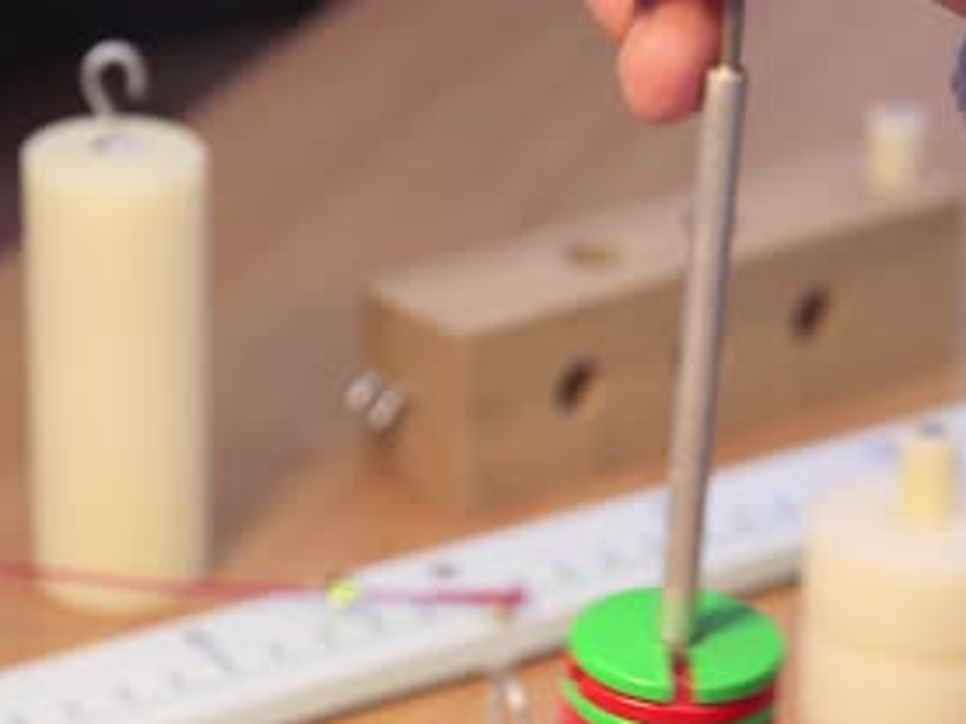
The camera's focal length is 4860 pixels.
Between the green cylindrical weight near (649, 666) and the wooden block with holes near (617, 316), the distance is 23.3 centimetres.
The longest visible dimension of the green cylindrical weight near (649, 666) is 2.8 centimetres.
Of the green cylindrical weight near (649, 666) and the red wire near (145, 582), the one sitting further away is the red wire.
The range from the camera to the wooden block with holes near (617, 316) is 86.7 centimetres.
